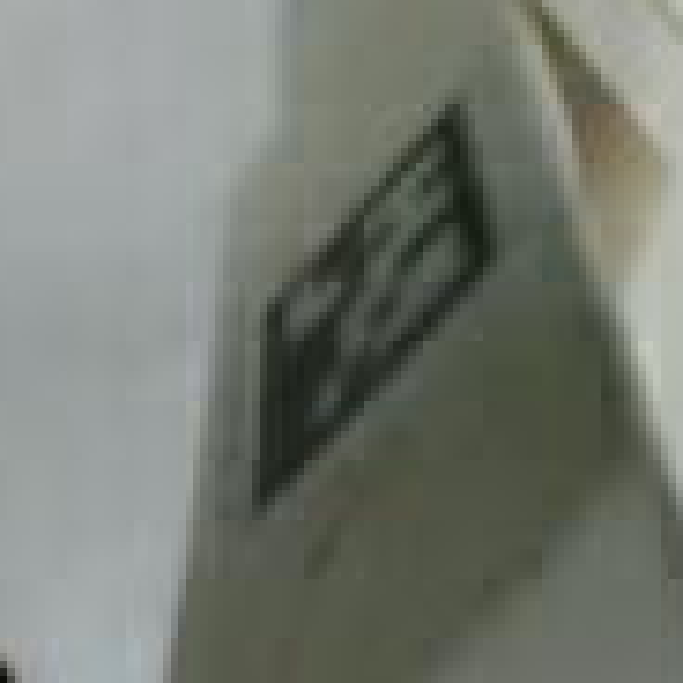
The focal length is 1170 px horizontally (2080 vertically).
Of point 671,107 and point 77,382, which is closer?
point 671,107

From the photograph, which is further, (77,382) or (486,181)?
(77,382)

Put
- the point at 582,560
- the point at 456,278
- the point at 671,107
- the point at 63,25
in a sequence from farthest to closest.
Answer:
1. the point at 63,25
2. the point at 671,107
3. the point at 456,278
4. the point at 582,560

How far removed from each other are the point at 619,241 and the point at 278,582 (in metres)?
0.060

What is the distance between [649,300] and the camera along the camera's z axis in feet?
0.409

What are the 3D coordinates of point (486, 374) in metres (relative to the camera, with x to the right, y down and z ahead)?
(0.009, 0.001, 0.072)

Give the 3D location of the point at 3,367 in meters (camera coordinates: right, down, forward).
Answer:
(-0.043, 0.002, 0.155)

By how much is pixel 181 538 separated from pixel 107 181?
1.18 inches

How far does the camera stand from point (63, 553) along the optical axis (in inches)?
6.37

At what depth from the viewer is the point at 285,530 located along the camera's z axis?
78 millimetres

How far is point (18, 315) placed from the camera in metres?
0.153

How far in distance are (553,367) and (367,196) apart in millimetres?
34

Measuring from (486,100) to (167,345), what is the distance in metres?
0.068

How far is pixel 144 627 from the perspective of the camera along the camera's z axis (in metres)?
0.165

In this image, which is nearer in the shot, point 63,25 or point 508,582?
point 508,582

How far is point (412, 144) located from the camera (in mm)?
100

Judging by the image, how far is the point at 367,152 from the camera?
0.104 m

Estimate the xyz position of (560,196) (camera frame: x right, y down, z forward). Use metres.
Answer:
(0.015, -0.006, 0.080)

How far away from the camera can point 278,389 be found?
8.9 centimetres

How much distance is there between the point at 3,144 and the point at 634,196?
7.7 cm

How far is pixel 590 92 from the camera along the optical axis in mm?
124

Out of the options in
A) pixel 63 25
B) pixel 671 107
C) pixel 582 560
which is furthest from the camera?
pixel 63 25
